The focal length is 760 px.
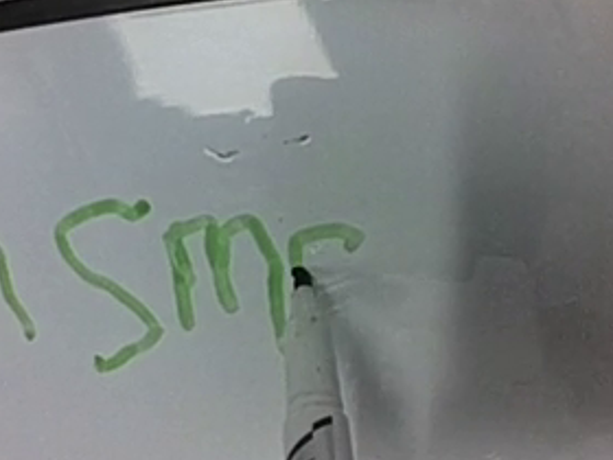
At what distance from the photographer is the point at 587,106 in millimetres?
117

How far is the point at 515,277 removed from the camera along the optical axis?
131 millimetres

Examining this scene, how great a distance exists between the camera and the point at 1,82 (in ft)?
0.425

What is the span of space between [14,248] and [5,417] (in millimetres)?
46

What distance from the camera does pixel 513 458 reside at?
0.146 meters

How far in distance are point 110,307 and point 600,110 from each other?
9.8 cm

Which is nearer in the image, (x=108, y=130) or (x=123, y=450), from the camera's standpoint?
(x=108, y=130)

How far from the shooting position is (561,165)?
12.1cm

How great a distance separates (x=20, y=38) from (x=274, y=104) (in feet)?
0.157

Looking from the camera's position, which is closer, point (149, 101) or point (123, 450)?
point (149, 101)

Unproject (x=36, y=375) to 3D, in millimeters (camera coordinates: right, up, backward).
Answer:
(-59, -32, -156)

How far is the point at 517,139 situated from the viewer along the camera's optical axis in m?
0.121

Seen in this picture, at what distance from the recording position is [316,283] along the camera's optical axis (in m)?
0.137

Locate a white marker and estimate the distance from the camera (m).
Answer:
[314,419], 0.112 m

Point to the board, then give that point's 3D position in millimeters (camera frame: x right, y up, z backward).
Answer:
(600, 189), at (50, 6, -122)

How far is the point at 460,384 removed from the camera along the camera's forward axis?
141mm

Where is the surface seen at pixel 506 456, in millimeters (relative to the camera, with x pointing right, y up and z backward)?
(41, -47, -146)
